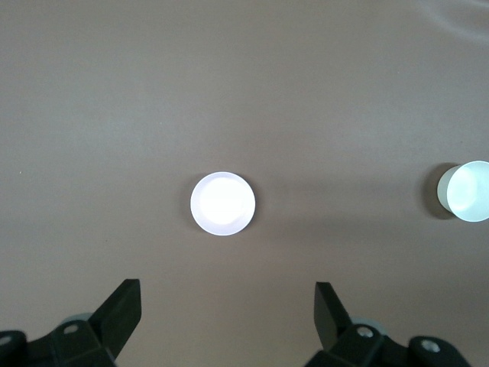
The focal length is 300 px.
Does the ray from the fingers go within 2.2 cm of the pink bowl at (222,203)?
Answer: no
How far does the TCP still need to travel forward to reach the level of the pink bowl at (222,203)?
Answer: 422 mm forward.
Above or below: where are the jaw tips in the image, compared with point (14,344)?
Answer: Above.
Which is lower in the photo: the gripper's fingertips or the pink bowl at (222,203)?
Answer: The gripper's fingertips.
